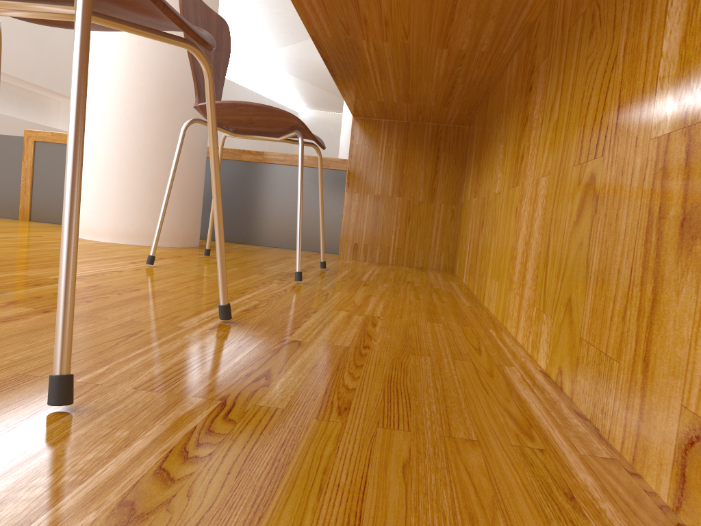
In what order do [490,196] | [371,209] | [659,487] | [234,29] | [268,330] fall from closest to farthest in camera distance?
[659,487], [268,330], [490,196], [371,209], [234,29]

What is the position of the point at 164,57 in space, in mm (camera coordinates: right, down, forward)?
(-613, -676, 2003)

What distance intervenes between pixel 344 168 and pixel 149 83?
90 cm

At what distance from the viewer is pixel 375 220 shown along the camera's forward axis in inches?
92.8

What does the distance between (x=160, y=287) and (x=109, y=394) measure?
0.64 m

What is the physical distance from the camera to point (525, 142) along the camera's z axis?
3.51 feet

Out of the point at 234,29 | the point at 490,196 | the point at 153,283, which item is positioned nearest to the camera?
the point at 153,283

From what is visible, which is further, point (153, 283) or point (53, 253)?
point (53, 253)

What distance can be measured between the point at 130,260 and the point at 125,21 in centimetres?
95

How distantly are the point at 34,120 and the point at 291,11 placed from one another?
3.69 metres

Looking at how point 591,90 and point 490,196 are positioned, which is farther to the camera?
point 490,196

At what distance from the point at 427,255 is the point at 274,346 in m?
1.66

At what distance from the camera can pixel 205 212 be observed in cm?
268

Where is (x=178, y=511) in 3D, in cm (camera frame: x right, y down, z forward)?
(-9, 13, 32)

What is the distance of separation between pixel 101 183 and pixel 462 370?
1668mm

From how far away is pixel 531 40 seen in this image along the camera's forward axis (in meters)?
1.12

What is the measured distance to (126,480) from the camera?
35cm

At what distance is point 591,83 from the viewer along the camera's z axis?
2.25 ft

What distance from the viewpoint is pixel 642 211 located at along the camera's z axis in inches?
19.4

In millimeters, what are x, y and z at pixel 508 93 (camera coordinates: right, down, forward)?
(351, -375, 1345)

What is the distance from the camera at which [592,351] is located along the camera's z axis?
58cm

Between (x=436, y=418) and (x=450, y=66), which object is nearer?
(x=436, y=418)

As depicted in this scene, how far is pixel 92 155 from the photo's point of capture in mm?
2036
